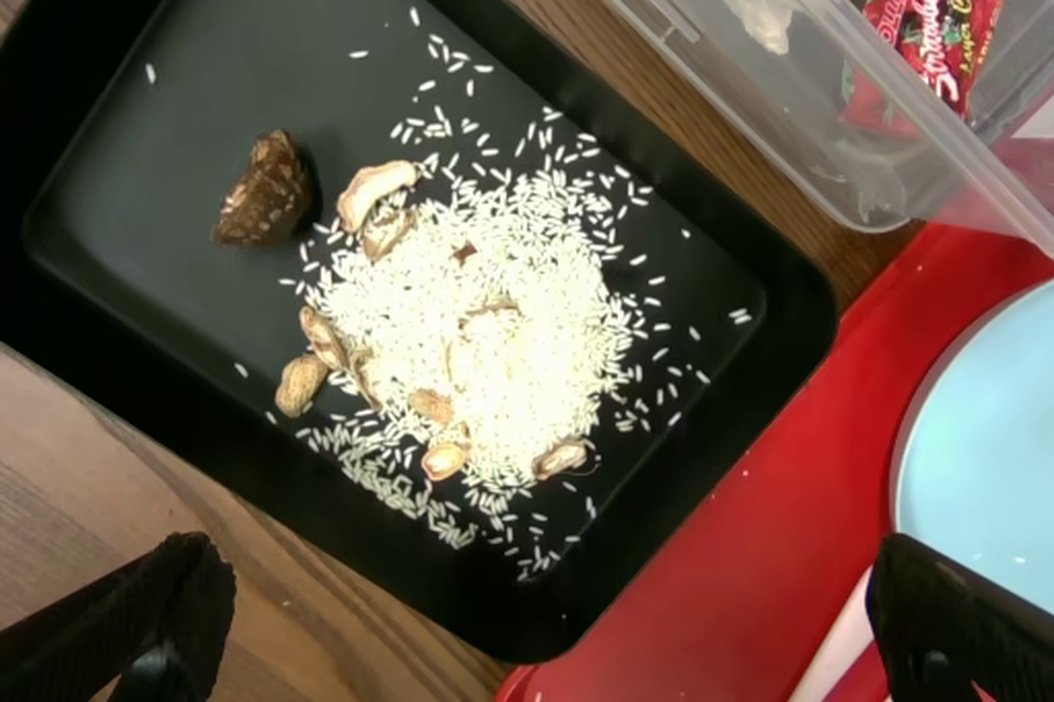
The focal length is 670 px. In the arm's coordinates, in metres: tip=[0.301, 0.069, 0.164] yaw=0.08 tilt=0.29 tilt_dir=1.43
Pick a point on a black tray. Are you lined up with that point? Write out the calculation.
Black tray: pixel (85, 165)
Spot straight below the gripper: (520, 345)
Gap right in the picture ≈ -0.160 m
Gap up in the picture ≈ 0.067 m
Picture right, in the arm's axes = (cos(yaw), sin(yaw)) = (cos(0.08), sin(0.08)) = (0.997, 0.080)
Picture up, in the arm's axes = (-sin(yaw), cos(yaw)) = (-0.080, 0.997)
Move = gap right × picture right + gap up × picture up = -0.160 × (0.997, 0.080) + 0.067 × (-0.080, 0.997) = (-0.165, 0.054) m
Goal = tip + move = (0.301, 0.069) + (-0.165, 0.054) = (0.136, 0.123) m
Length of the move = √((-0.165)² + 0.054²) = 0.174 m
Lined up (within 0.02 m)? 0.174 ≥ 0.02, so no
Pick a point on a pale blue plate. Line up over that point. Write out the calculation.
Pale blue plate: pixel (1050, 484)
Spot straight below the gripper: (520, 345)
Gap right in the picture ≈ 0.234 m
Gap up in the picture ≈ -0.065 m
Picture right, in the arm's axes = (cos(yaw), sin(yaw)) = (cos(0.08), sin(0.08)) = (0.997, 0.080)
Picture up, in the arm's axes = (-sin(yaw), cos(yaw)) = (-0.080, 0.997)
Move = gap right × picture right + gap up × picture up = 0.234 × (0.997, 0.080) + (-0.065) × (-0.080, 0.997) = (0.238, -0.046) m
Goal = tip + move = (0.301, 0.069) + (0.238, -0.046) = (0.539, 0.023) m
Length of the move = √(0.238² + (-0.046)²) = 0.242 m
Already lined up (within 0.02 m)? 0.242 ≥ 0.02, so no
